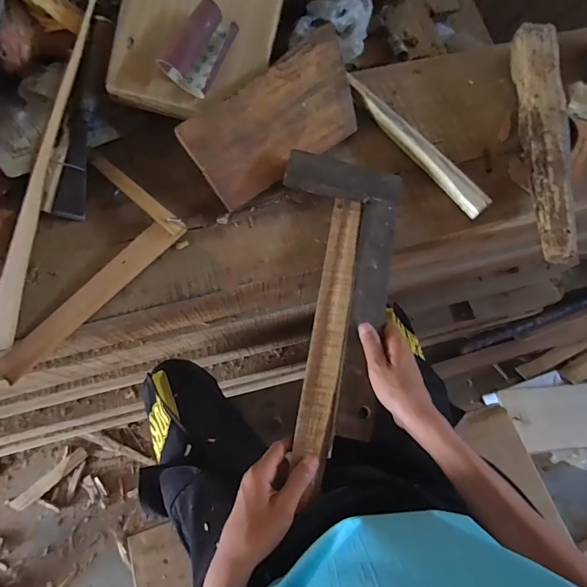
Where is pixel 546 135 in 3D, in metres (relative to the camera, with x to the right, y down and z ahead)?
(0.315, -0.196, 0.492)

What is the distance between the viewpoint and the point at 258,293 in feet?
1.688

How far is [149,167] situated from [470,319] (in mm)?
692

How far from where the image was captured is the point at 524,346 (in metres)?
0.999

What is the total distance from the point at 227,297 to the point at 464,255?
0.359m

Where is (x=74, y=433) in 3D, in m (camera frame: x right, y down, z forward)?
(-0.498, 0.319, 0.900)

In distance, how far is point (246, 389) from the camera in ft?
3.058

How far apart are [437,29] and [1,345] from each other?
0.942m

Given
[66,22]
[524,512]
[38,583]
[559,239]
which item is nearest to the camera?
[524,512]

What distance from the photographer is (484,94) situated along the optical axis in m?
0.584

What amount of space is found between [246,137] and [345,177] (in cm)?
13.4

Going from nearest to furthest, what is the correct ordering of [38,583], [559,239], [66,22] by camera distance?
1. [559,239]
2. [66,22]
3. [38,583]

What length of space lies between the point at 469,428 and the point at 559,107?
1.456ft

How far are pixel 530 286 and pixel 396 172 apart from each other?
1.739 ft

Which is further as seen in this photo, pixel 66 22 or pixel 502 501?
pixel 66 22

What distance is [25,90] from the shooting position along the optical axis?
1.702ft

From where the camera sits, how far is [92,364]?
1.975 feet

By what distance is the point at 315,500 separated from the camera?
1.216ft

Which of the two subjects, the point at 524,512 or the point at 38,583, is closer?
the point at 524,512

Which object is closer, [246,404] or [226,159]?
[226,159]

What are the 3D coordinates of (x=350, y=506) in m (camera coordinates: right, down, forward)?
(0.054, 0.200, 0.371)

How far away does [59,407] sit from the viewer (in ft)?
2.553

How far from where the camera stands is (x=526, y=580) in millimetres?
214
